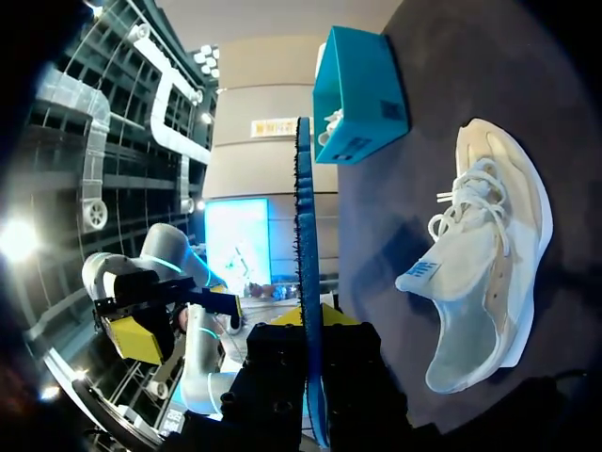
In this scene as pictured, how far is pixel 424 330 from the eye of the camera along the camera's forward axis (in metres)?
0.30

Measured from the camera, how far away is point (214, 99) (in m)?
4.73

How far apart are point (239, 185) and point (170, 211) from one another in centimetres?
492.4

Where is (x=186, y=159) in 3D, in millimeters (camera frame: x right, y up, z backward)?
(-3889, 2198, -4849)

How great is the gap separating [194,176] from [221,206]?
5323 millimetres

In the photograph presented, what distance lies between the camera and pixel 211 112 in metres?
4.83

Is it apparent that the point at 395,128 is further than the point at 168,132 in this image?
No

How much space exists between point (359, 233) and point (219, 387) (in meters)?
0.63

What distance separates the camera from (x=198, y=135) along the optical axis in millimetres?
4949

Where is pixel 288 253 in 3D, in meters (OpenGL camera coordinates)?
(-0.268, -0.227, -2.028)

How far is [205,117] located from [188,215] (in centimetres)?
330.9

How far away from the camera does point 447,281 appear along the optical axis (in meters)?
0.10

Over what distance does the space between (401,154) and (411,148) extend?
0.04 m

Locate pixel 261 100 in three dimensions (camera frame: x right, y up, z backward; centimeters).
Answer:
(-63.4, 159.4, -196.4)

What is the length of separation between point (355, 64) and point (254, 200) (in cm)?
162.4

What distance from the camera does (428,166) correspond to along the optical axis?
0.29 meters

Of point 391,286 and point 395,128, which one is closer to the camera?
point 395,128

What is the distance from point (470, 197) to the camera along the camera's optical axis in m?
0.13

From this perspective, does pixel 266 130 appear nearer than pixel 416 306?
No

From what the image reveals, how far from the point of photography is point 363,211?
618 mm

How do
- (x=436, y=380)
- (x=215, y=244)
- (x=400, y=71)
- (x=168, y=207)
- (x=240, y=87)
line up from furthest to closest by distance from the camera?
(x=168, y=207), (x=240, y=87), (x=215, y=244), (x=400, y=71), (x=436, y=380)

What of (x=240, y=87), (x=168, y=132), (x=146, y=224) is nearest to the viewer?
(x=240, y=87)

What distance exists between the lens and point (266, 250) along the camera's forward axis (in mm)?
1831
